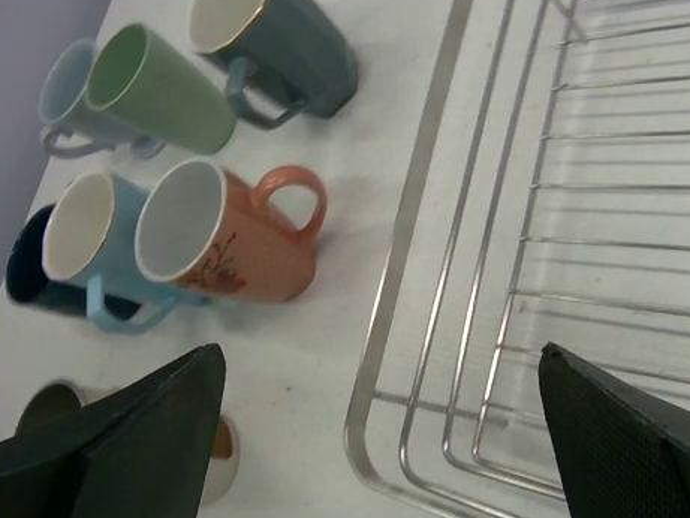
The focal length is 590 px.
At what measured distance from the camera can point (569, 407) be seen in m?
0.121

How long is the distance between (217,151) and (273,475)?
29.1cm

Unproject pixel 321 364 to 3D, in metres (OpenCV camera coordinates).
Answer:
(-0.016, 0.071, 0.393)

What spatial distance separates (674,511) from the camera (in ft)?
0.251

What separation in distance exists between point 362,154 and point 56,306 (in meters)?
0.279

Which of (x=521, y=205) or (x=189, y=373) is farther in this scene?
(x=521, y=205)

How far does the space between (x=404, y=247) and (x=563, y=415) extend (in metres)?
0.138

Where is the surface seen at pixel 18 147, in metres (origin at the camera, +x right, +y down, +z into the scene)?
(-0.407, -0.139, 0.762)

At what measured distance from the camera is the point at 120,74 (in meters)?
0.505

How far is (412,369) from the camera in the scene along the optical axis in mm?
352

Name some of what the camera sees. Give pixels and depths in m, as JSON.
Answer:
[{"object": "salmon-pink mug", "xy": [229, 240], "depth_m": 0.346}]

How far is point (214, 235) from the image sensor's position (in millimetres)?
339

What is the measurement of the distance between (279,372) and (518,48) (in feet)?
0.888

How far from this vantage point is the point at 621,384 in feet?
0.347

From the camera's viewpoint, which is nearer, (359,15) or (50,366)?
(359,15)

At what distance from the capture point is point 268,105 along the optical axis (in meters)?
0.516

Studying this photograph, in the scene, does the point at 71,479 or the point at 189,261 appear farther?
the point at 189,261

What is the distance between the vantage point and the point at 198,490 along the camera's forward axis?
5.15 inches
